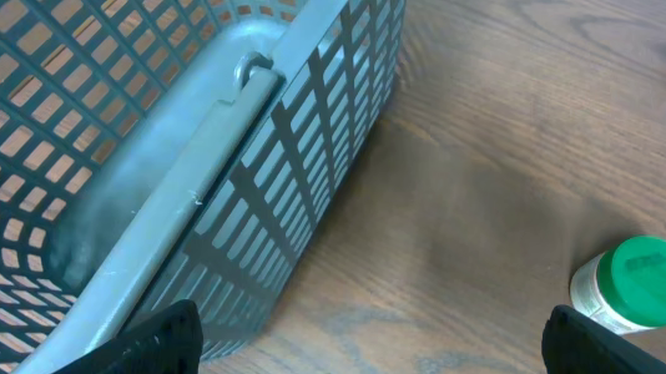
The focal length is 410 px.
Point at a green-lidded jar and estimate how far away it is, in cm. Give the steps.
Position in the image: (637, 286)
Edges: (627, 241), (644, 329)
Apparent size = √((644 − 627)² + (329 − 241)²) = 90 px
Real size ≈ 6.5 cm
Distance from the camera = focal length × real size ÷ apparent size = 410 × 6.5 ÷ 90 = 29.6 cm
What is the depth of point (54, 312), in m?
0.32
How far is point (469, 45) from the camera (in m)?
0.51
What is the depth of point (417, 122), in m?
0.47
